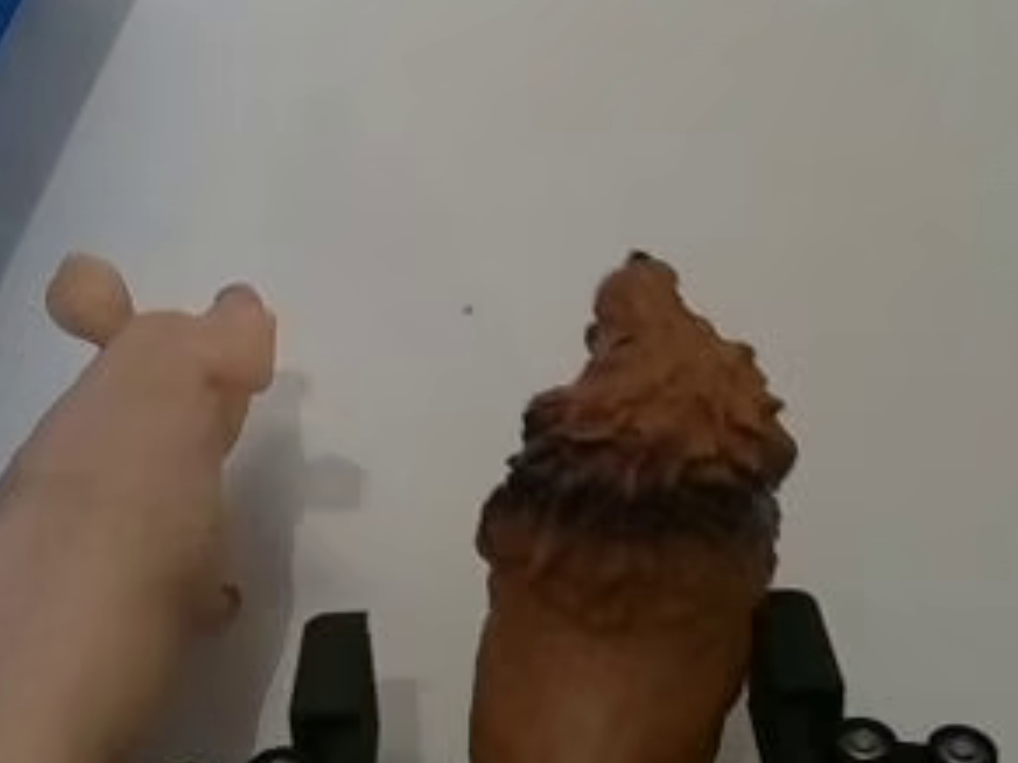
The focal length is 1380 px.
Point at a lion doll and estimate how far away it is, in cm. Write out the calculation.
Location: (617, 582)
Endpoints: (489, 590), (746, 658)
Apparent size = √((746 - 489)² + (658 - 590)²) = 266 px
Real size ≈ 3.0 cm
Depth = focal length × real size / apparent size = 1380 × 3.0 / 266 = 15.6 cm
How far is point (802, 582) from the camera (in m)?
0.208
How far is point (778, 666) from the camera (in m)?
0.155
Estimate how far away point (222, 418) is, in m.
0.173
